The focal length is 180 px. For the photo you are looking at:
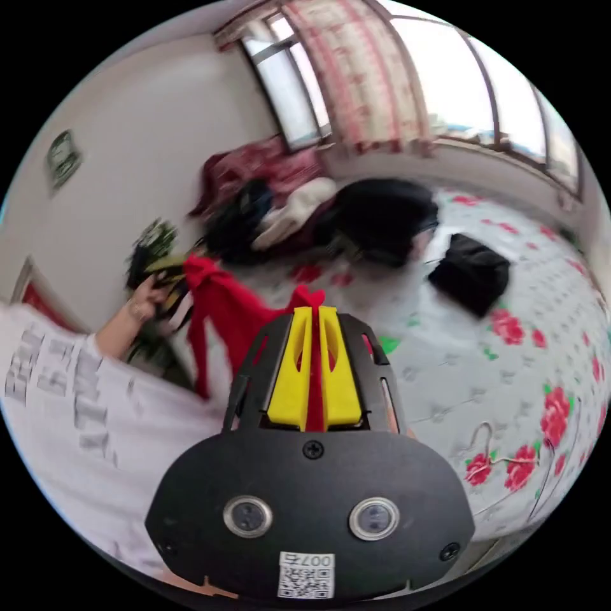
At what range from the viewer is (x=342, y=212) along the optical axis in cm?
64.2

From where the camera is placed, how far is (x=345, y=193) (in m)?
0.652
